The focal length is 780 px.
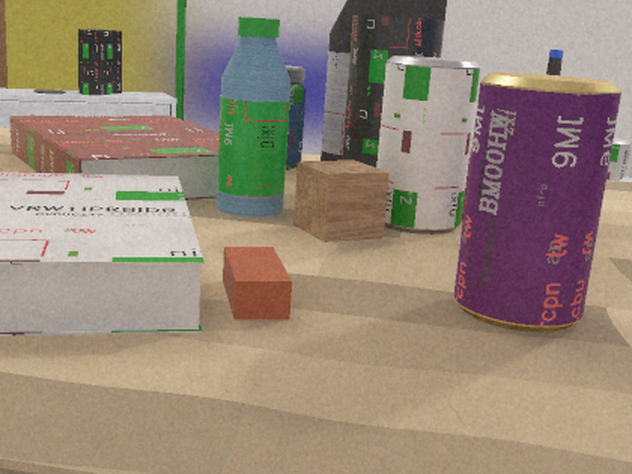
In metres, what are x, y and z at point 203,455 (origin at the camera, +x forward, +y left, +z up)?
(0.259, 0.037, -0.072)

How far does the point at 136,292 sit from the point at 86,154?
0.27m

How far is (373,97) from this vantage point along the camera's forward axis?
25.29 inches

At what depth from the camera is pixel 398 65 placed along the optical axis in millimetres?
546

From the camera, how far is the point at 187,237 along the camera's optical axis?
38.9cm

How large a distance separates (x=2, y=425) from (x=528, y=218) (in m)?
0.25

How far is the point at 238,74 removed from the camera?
56.0cm

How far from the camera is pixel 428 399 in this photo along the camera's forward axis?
0.31 meters

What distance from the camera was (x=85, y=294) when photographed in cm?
34.4

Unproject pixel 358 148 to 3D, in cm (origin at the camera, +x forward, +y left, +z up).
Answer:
(65.9, -3.6, 7.4)

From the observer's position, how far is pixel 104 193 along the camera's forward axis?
0.47 metres

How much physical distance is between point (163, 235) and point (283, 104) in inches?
8.42

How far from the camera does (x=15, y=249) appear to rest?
35.0 centimetres

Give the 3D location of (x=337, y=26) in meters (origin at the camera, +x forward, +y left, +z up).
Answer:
(0.778, -0.021, 0.208)

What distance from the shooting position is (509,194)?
37.7cm
